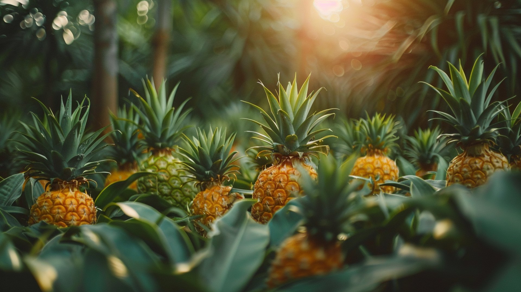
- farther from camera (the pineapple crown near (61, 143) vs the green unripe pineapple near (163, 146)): The green unripe pineapple
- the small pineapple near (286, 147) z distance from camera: 755 millimeters
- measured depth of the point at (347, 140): 1144 millimeters
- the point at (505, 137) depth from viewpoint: 766 millimeters
